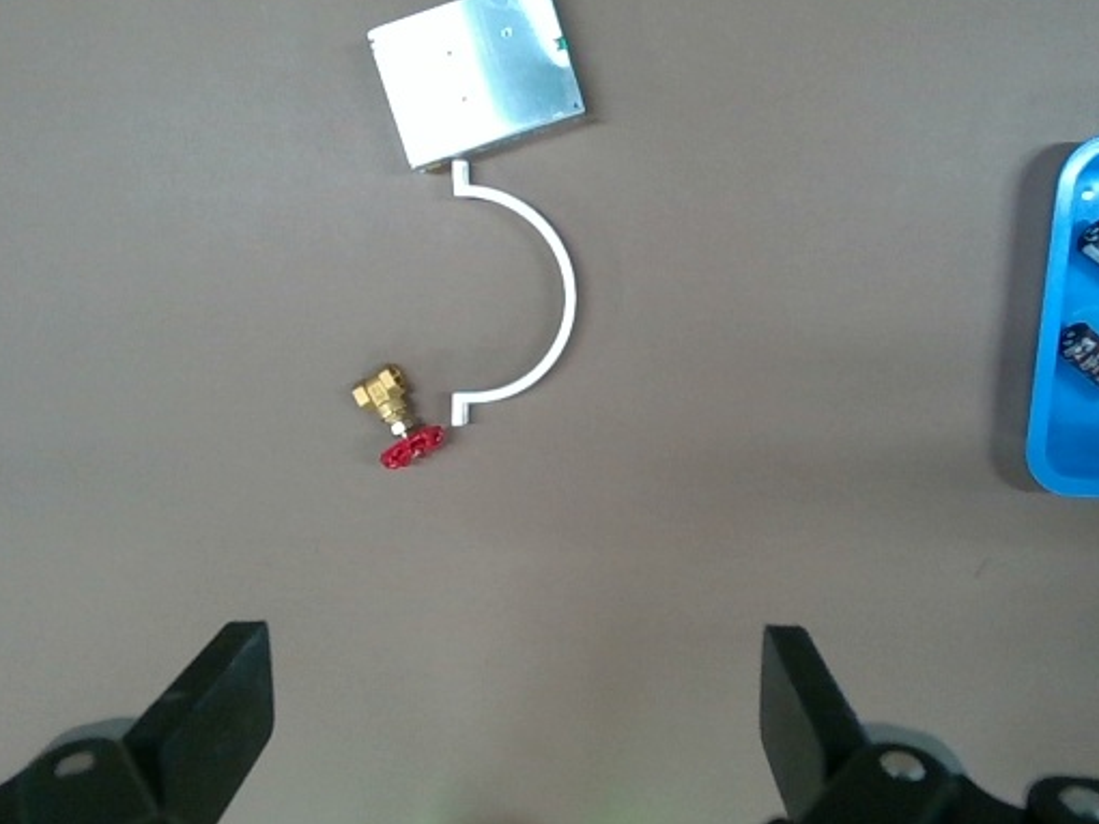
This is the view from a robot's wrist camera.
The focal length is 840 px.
Can you measure the silver metal plate seen at 478,76 to the brass fitting seen at 381,394? Answer in a sentence. -> The brass fitting seen at 381,394 lies at a distance from the silver metal plate seen at 478,76 of about 24.4 cm.
would the silver metal plate seen at 478,76 be more than 20 cm across
Reply YES or NO. -> NO.
From where this photo was taken, how far away is the silver metal plate seen at 478,76? Answer in a sentence. -> The silver metal plate seen at 478,76 appears at a camera distance of 58.0 cm.
